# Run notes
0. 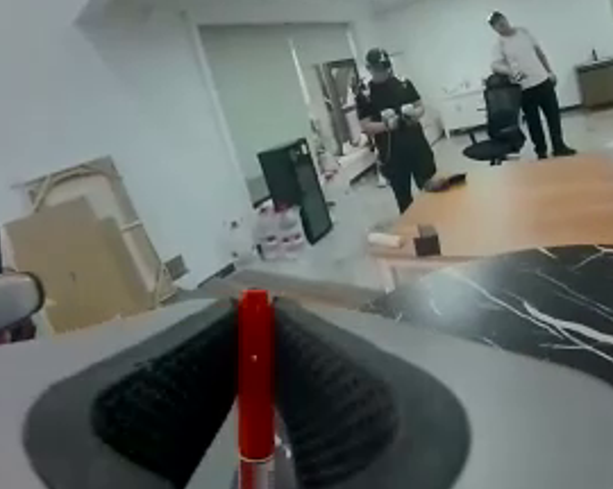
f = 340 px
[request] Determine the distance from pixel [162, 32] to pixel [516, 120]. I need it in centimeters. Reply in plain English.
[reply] My estimate is 403 centimetres.
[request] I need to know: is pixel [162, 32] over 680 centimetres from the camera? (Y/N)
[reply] N
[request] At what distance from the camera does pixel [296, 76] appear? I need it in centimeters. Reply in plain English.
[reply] About 446 centimetres from the camera.
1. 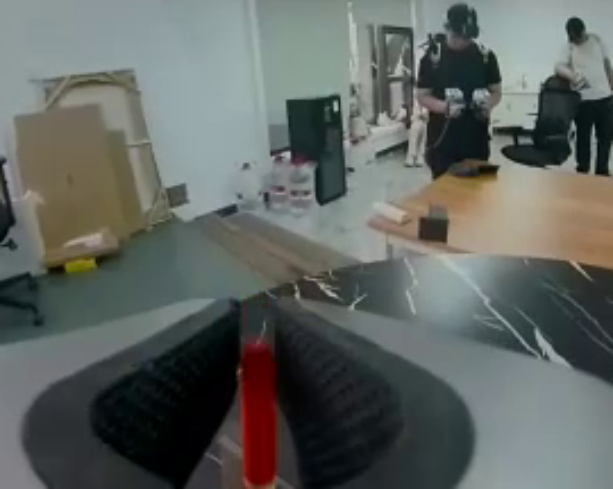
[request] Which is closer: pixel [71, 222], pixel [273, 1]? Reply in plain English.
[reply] It looks like pixel [71, 222] is nearer.
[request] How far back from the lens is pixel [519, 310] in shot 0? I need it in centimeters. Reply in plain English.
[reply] Maybe 63 centimetres.
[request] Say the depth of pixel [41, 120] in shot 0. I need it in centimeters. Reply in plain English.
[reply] I'd estimate 212 centimetres.
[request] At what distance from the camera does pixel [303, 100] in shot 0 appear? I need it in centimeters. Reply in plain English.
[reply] It's about 460 centimetres away.
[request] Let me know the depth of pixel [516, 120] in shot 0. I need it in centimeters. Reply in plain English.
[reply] Looks like 350 centimetres.
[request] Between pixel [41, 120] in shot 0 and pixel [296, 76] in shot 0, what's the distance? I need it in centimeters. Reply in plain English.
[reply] I get 343 centimetres.
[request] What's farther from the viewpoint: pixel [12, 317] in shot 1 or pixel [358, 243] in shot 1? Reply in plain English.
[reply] My answer is pixel [358, 243] in shot 1.
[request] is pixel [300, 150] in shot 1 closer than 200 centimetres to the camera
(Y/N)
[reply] N
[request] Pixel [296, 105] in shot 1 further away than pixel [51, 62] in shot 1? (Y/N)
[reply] Y
